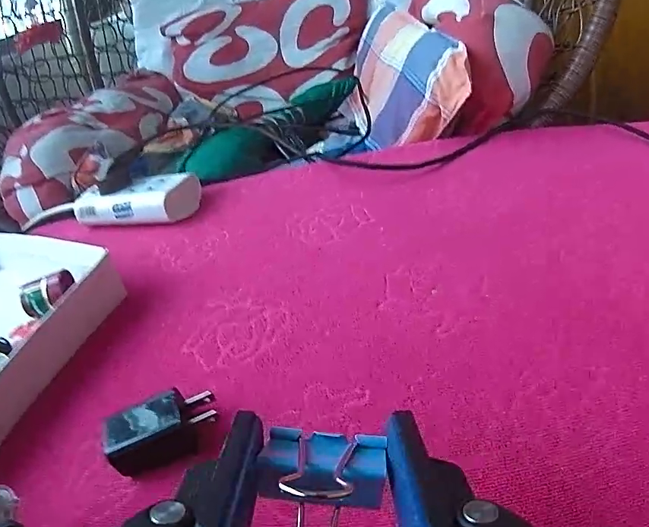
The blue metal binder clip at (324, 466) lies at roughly 109 millimetres from the camera.
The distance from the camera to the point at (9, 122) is 620 millimetres.
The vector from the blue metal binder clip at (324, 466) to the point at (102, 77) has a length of 917 millimetres.
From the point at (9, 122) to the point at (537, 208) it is 762 millimetres.
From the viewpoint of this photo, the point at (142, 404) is 208 millimetres away.
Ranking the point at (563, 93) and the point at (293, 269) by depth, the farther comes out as the point at (563, 93).
